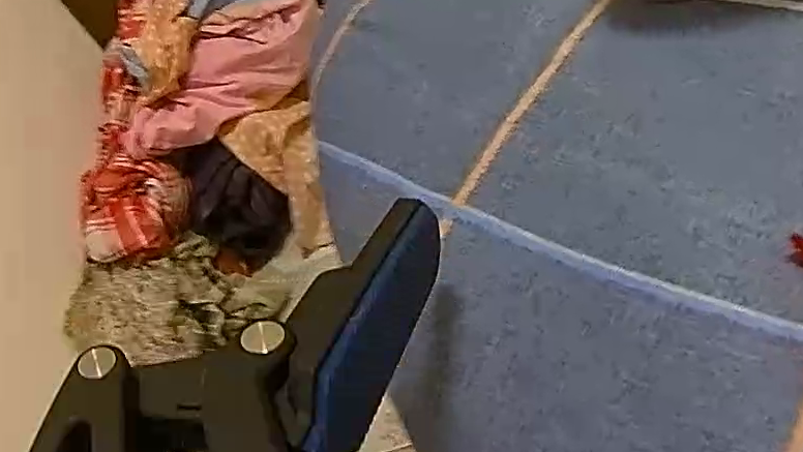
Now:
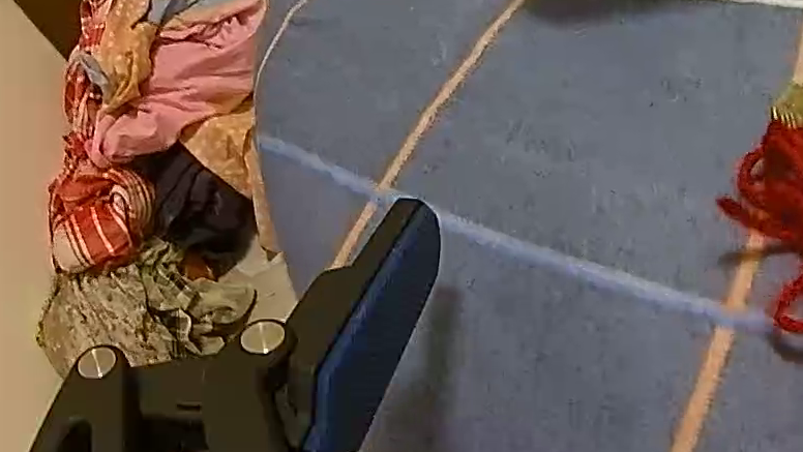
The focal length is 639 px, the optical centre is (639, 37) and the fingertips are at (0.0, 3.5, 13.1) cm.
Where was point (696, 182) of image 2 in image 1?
[793, 204]
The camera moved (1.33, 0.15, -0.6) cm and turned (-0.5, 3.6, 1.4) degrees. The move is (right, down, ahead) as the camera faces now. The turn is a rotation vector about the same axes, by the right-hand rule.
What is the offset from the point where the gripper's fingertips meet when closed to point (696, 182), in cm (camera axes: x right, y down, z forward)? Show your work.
In image 1: (793, 204)
Lens distortion: too large to triangulate
Depth by eye ≈ 13.9 cm
Right of the camera = (x − centre x) × depth / focal length = (696 − 639) × 13.9 / 639 = 1.2 cm
Down from the camera = (y − centre y) × depth / focal length = (182 − 37) × 13.9 / 639 = 3.2 cm
Offset = (right, down, depth) − fingertips = (1.2, 3.2, 13.9) − (0.0, 3.5, 13.1) = (1.2, -0.3, 0.8) cm
If I closed now, would that point be between the fingertips? maybe
